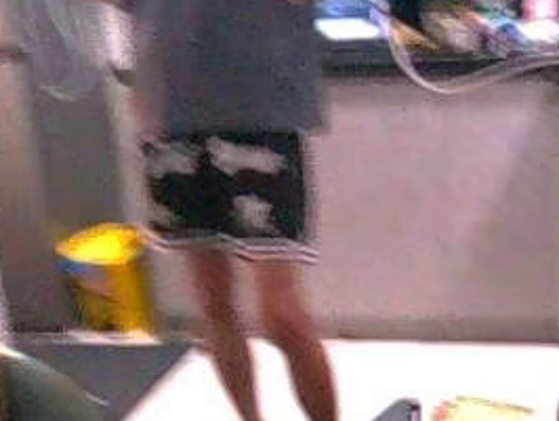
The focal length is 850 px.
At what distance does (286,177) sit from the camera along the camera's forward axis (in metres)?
1.311

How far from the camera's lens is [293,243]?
1311 mm

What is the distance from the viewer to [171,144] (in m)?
1.369

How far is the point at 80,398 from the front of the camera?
0.627 m

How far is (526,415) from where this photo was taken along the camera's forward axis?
4.234ft
